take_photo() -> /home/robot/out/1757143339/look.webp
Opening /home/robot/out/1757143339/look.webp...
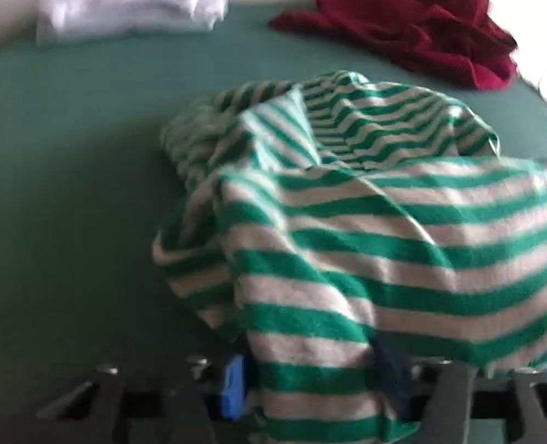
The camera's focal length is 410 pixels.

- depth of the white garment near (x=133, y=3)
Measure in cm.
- 43.2 cm
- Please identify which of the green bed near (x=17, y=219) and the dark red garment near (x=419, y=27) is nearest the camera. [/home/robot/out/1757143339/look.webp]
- the green bed
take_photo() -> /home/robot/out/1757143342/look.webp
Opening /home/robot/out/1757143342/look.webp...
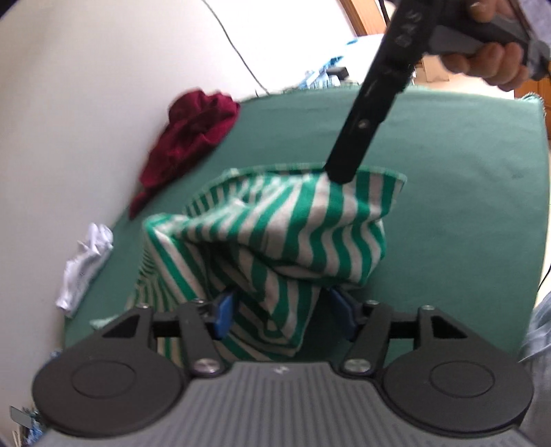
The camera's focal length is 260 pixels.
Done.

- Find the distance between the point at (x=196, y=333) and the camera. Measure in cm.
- 7.6 cm
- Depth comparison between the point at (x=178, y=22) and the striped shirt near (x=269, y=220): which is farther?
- the point at (x=178, y=22)
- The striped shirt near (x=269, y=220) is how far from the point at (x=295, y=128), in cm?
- 29.4 cm
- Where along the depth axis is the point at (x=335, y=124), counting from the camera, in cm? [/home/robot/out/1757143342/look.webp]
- 33.2 cm
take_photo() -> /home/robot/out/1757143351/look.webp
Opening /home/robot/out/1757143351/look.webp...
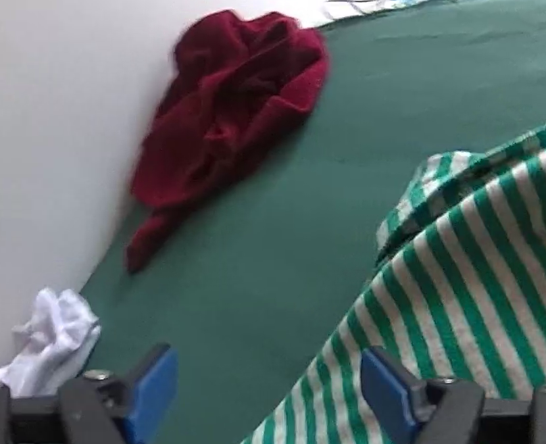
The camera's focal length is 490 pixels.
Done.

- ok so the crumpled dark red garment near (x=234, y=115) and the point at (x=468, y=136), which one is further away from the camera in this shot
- the crumpled dark red garment near (x=234, y=115)
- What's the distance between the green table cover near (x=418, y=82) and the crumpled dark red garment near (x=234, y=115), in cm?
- 22.1 cm
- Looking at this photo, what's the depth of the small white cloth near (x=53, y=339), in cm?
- 53.1 cm
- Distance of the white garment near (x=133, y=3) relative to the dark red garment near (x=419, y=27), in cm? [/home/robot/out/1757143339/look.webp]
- 38.1 cm
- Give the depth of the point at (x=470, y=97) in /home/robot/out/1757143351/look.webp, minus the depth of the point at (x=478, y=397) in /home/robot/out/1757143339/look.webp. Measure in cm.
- 30.3 cm
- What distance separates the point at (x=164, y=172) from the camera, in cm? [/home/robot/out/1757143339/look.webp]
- 29.3 cm
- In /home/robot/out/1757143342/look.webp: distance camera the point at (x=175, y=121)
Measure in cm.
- 59.0 cm
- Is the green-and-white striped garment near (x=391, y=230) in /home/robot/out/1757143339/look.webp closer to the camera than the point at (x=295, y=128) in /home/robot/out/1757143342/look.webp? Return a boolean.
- true
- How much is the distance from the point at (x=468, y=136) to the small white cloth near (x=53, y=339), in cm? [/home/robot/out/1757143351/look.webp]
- 49.3 cm
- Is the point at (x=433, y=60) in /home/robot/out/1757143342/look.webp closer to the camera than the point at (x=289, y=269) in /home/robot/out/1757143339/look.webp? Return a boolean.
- false
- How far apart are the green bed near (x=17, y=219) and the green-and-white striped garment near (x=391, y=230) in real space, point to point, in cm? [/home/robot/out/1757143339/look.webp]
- 24.0 cm
